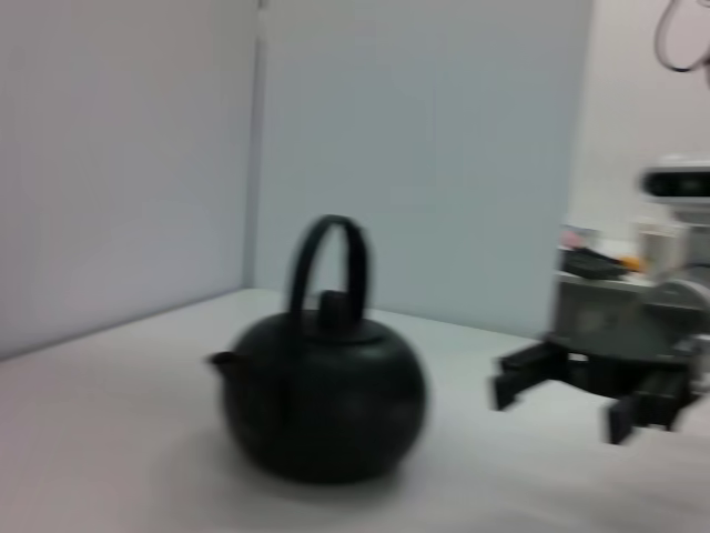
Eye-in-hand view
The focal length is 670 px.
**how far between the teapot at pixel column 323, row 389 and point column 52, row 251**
approx 35.0 cm

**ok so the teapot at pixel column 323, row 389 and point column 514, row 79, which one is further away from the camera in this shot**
Point column 514, row 79 is further.

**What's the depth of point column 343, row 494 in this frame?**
I'd estimate 39.9 cm.

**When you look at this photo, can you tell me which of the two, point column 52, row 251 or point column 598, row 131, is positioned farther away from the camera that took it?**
That would be point column 598, row 131.

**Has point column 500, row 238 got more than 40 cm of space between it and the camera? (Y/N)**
Y

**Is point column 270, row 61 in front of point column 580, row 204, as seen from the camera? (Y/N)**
Y

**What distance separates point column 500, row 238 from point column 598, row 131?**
Roughly 133.4 cm in a straight line.

